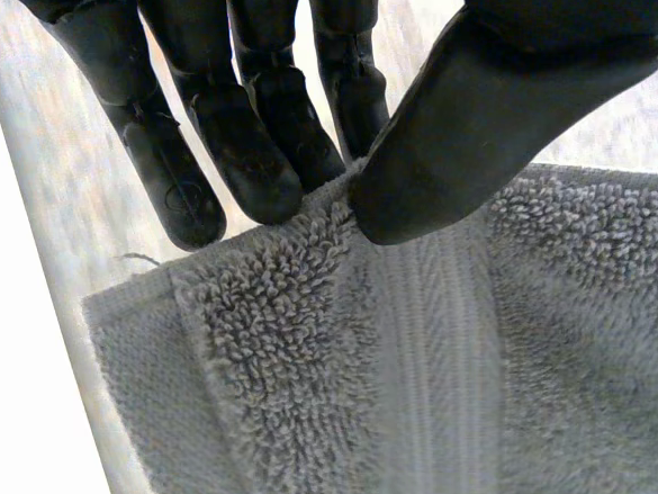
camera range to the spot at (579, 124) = 73 cm
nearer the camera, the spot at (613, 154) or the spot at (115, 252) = The spot at (115, 252)
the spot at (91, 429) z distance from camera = 56 cm
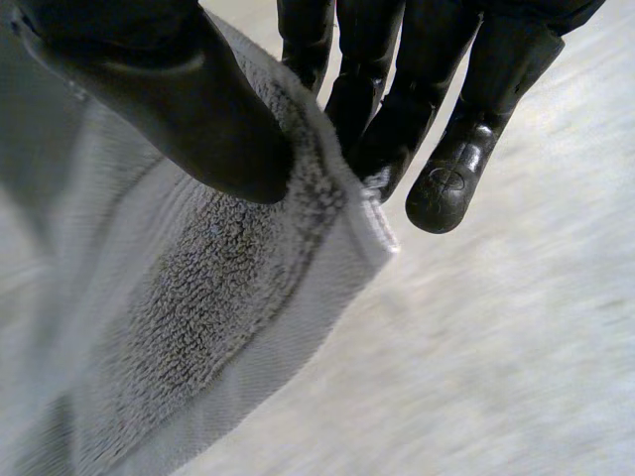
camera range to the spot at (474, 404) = 53 cm
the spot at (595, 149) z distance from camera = 60 cm
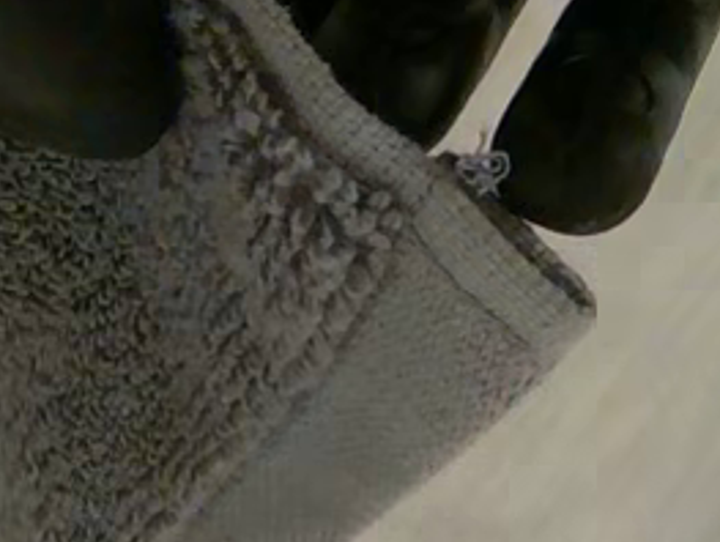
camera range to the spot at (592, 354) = 56 cm
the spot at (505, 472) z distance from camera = 57 cm
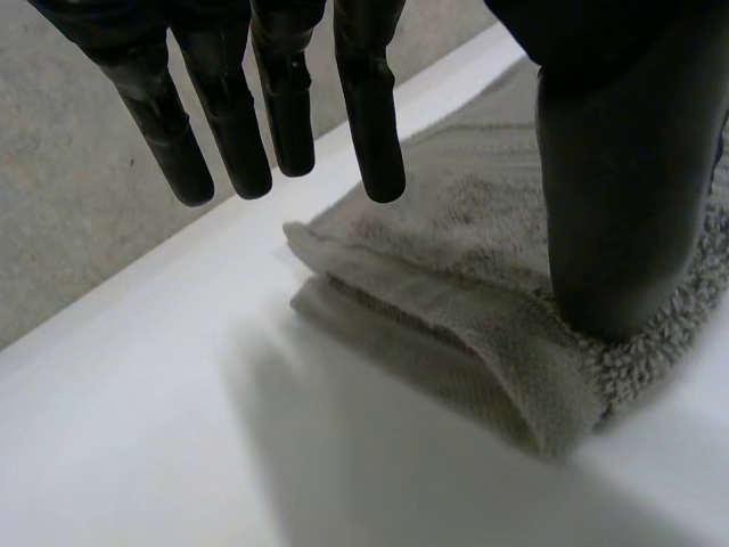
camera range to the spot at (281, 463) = 23 cm
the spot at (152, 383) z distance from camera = 32 cm
